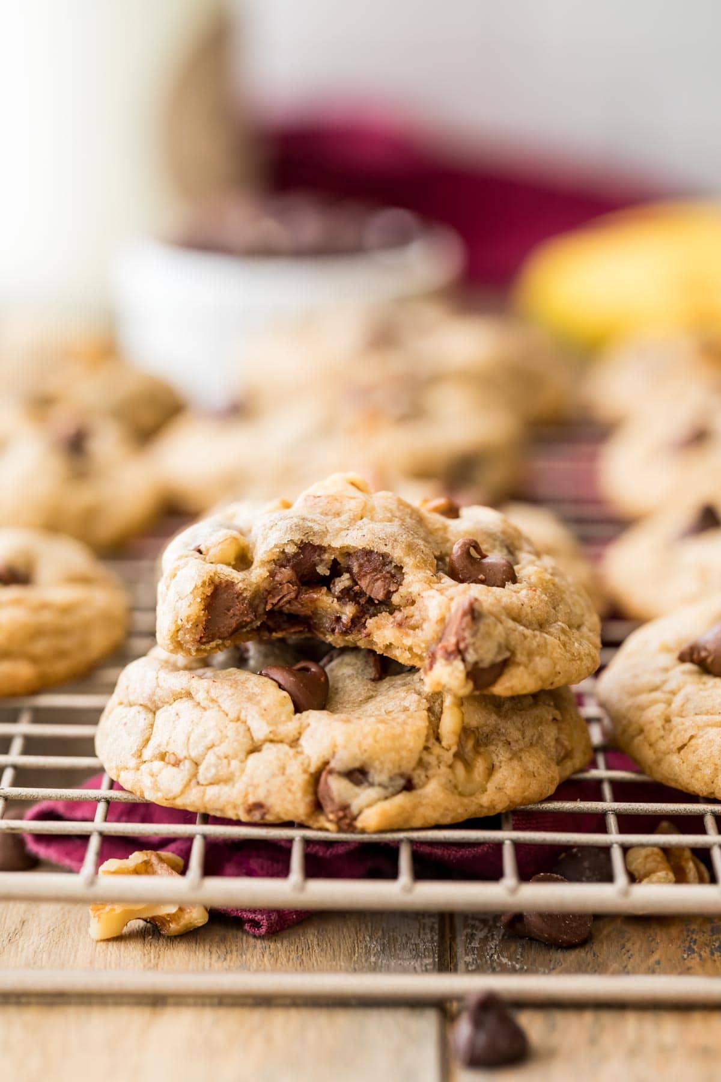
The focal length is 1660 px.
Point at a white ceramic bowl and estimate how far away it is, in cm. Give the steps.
Location: (249, 301)
Endpoints: (119, 330), (462, 255)
Span in pixels = sqrt((462 - 119)**2 + (330 - 255)**2) = 351 px
Actual span ~ 9.5 cm
Distance from the camera = focal length * actual span / span in pixels = 1660 * 9.5 / 351 = 44.9 cm
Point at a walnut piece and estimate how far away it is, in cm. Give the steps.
Location: (150, 912)
Endpoints: (90, 907), (202, 906)
Span in pixels = sqrt((202 - 90)**2 + (907 - 906)**2) = 112 px
Actual span ~ 1.7 cm
Distance from the camera = focal length * actual span / span in pixels = 1660 * 1.7 / 112 = 25.2 cm
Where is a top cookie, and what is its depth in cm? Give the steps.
Location: (381, 588)
Endpoints: (164, 555), (596, 620)
Span in pixels = sqrt((596 - 164)**2 + (620 - 555)**2) = 437 px
Actual span ~ 6.5 cm
Distance from the camera = focal length * actual span / span in pixels = 1660 * 6.5 / 437 = 24.7 cm
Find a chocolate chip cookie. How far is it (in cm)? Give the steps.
Location: (330, 740)
Endpoints: (101, 727), (589, 753)
Span in pixels = sqrt((589 - 101)**2 + (753 - 727)**2) = 489 px
Actual span ~ 7.2 cm
Distance from the camera = focal length * actual span / span in pixels = 1660 * 7.2 / 489 = 24.4 cm
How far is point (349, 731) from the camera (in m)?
0.239
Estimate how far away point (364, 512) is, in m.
0.254
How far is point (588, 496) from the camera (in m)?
0.378
